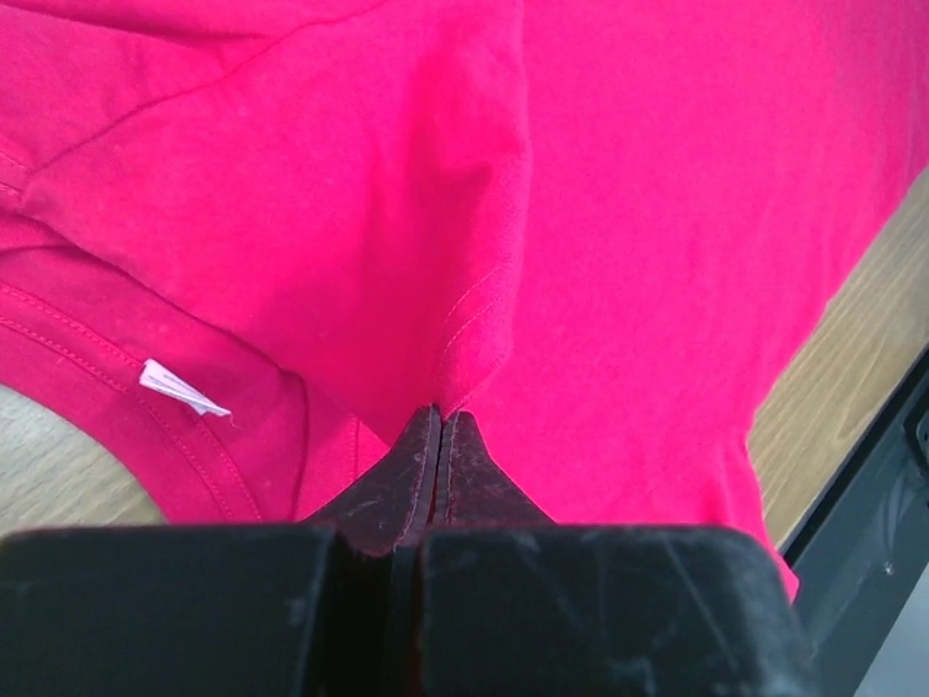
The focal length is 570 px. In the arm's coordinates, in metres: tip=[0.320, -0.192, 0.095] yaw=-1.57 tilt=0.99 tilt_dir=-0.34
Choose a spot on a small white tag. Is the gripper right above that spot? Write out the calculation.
Small white tag: pixel (156, 378)
Going straight down, the gripper lands at: (383, 406)
Offset right in the picture: about -0.070 m
Offset up in the picture: about 0.010 m
Picture right, in the arm's axes = (cos(yaw), sin(yaw)) = (cos(-1.57), sin(-1.57)) = (0.001, -1.000)
Picture up, in the arm's axes = (-sin(yaw), cos(yaw)) = (1.000, 0.001)
Move = offset right * picture right + offset up * picture up = -0.070 * (0.001, -1.000) + 0.010 * (1.000, 0.001) = (0.010, 0.070) m
Goal = tip + move = (0.320, -0.192) + (0.010, 0.070) = (0.330, -0.122) m
Distance to move = sqrt(0.010^2 + 0.070^2) = 0.071 m
Lined up (within 0.02 m)? 0.071 >= 0.02, so no
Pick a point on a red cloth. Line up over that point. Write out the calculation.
Red cloth: pixel (282, 199)
Going straight down, the gripper lands at: (383, 406)
Offset right in the picture: about -0.031 m
Offset up in the picture: about 0.072 m
Picture right, in the arm's axes = (cos(yaw), sin(yaw)) = (cos(-1.57), sin(-1.57)) = (0.001, -1.000)
Picture up, in the arm's axes = (-sin(yaw), cos(yaw)) = (1.000, 0.001)
Move = offset right * picture right + offset up * picture up = -0.031 * (0.001, -1.000) + 0.072 * (1.000, 0.001) = (0.072, 0.031) m
Goal = tip + move = (0.320, -0.192) + (0.072, 0.031) = (0.392, -0.161) m
Distance to move = sqrt(0.072^2 + 0.031^2) = 0.078 m
Lined up before moving (within 0.02 m)? 0.078 >= 0.02, so no
